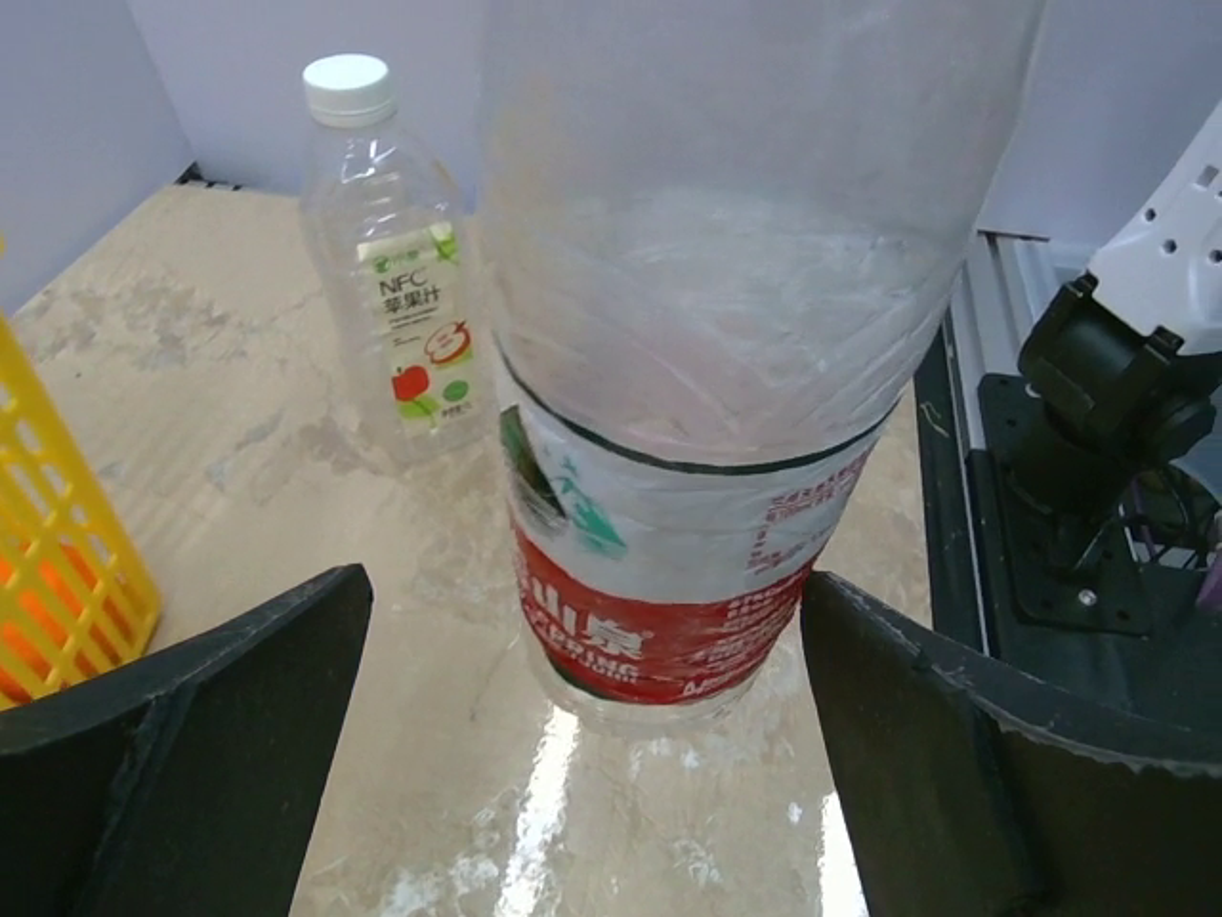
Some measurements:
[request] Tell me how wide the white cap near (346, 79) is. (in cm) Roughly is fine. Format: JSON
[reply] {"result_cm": 4}
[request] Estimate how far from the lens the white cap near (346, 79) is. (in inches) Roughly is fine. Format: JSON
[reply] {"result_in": 13}
